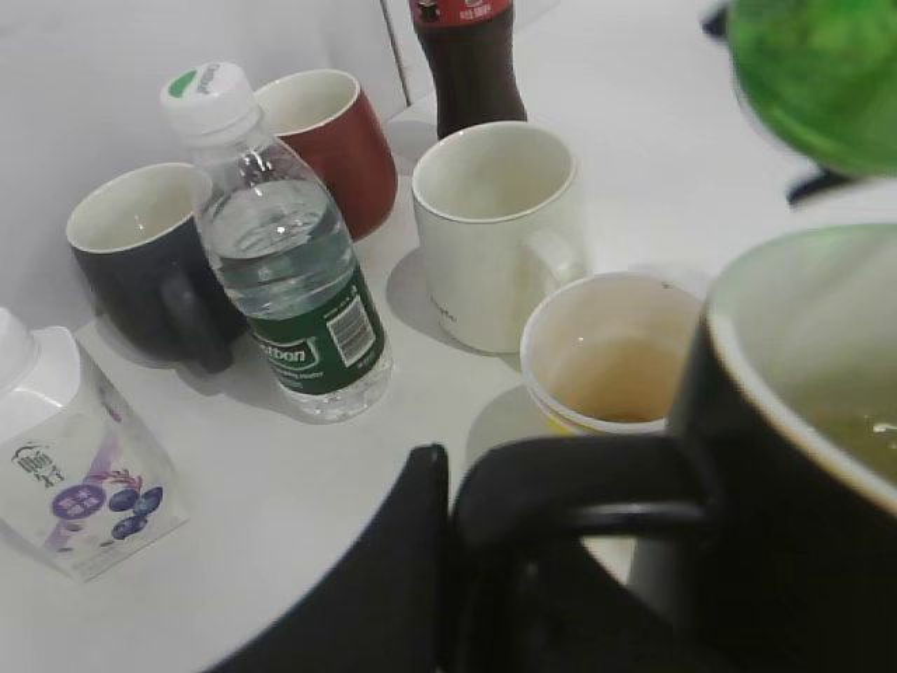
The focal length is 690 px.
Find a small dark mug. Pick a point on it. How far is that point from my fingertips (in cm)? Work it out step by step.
Where the fingertips would meet: at (462, 494), depth: about 12.0 cm
Small dark mug: at (140, 260), depth: about 34.0 cm
Ahead = object depth - fingertip depth = 34.0 - 12.0 = 22.0 cm
Right of the fingertips: about -15.3 cm
Down from the fingertips: about -5.8 cm
Total distance = sqrt(ahead^2 + right^2 + down^2) = sqrt(22.0^2 + (-15.3)^2 + (-5.8)^2) = 27.4 cm
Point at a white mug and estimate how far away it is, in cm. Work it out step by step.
Location: (498, 232)
Edge pixels: (422, 249), (582, 225)
Size in the image = sqrt((582 - 422)^2 + (249 - 225)^2) = 162 px
Actual size: about 7.8 cm
Depth = focal length * actual size / size in the image = 690 * 7.8 / 162 = 33.2 cm
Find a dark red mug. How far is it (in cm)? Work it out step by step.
Location: (330, 140)
Edge pixels: (290, 75), (392, 207)
Size in the image = sqrt((392 - 290)^2 + (207 - 75)^2) = 167 px
Actual size: about 10.7 cm
Depth = focal length * actual size / size in the image = 690 * 10.7 / 167 = 44.2 cm
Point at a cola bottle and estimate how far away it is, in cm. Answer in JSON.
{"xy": [467, 56], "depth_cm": 40.7}
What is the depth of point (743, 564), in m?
0.08
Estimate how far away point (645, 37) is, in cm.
57.2
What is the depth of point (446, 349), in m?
0.37
